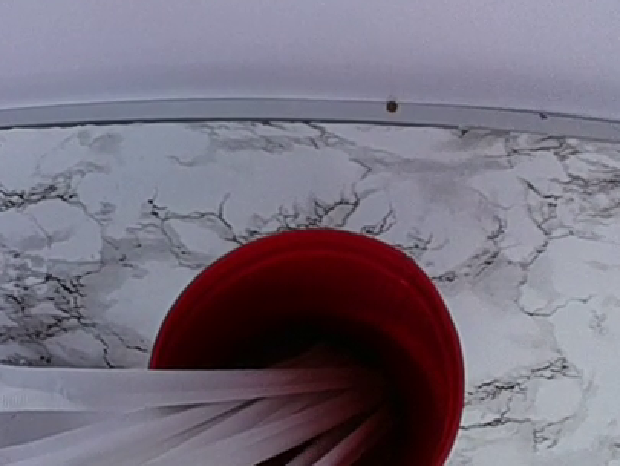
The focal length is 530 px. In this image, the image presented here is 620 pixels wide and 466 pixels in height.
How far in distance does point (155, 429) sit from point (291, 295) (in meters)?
0.089

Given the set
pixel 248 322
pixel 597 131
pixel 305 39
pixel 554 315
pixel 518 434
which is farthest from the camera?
pixel 597 131

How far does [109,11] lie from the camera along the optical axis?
1.103 ft

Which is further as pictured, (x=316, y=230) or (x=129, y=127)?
(x=129, y=127)

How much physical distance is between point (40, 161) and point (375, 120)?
0.269 meters

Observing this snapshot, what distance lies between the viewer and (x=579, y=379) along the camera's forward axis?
0.305 meters

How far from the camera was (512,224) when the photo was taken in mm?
354

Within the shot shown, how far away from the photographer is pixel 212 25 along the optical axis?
35.3cm

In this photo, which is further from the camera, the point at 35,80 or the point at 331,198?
the point at 35,80

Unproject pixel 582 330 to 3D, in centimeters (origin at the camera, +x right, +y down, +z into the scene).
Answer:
(18.4, 6.2, 31.9)

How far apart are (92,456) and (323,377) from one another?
0.133 meters

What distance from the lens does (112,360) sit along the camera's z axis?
0.314 metres

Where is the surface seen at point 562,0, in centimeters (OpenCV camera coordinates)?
(17.6, -15.4, 31.0)

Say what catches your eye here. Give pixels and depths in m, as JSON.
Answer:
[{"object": "red cup", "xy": [392, 325], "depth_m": 0.227}]

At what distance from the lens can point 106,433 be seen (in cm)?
12.9

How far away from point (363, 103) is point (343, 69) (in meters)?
0.032

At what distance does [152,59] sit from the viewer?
1.258 ft

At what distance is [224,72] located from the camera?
0.397 m
